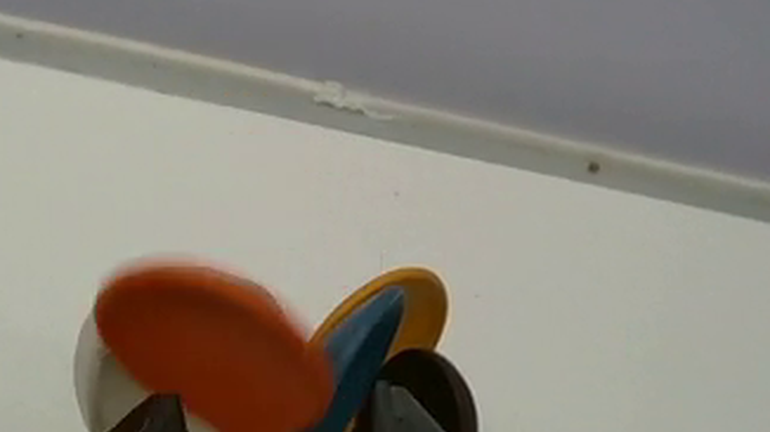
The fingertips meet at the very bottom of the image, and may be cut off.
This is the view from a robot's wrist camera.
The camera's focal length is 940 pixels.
[INFO] the blue spoon @ (360, 343) horizontal side vs hand: right
[INFO] fingertip-to-orange spoon @ (201, 334) distance: 22 mm
[INFO] jaw tips to the blue spoon @ (360, 343) forward along the approach axis: 28 mm
